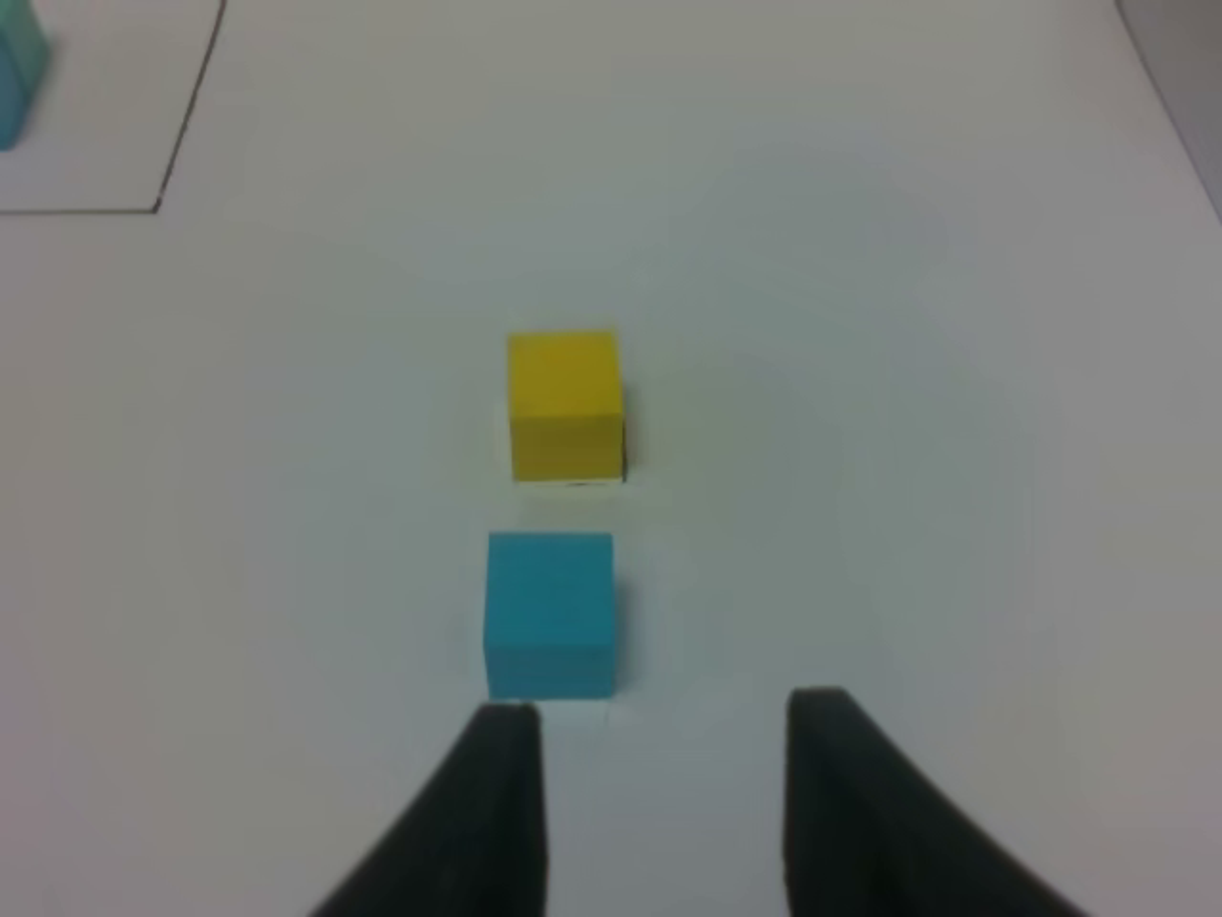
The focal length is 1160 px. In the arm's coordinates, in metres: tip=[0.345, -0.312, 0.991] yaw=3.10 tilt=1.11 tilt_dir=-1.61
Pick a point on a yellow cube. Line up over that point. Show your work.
Yellow cube: pixel (568, 402)
Going straight down, the gripper lands: below the image
Offset right in the image ~ -0.011 m
Offset up in the image ~ 0.227 m
Image right, in the arm's axes = (cos(yaw), sin(yaw)) = (cos(3.10), sin(3.10)) = (-0.999, 0.042)
Image up, in the arm's axes = (-sin(yaw), cos(yaw)) = (-0.042, -0.999)
Move = offset right * image right + offset up * image up = -0.011 * (-0.999, 0.042) + 0.227 * (-0.042, -0.999) = (0.001, -0.227) m
Target = tip + move = (0.345, -0.312) + (0.001, -0.227) = (0.346, -0.539) m
Distance to move = sqrt(0.001**2 + (-0.227)**2) = 0.227 m
Already lined up (within 0.02 m)? 0.227 >= 0.02, so no
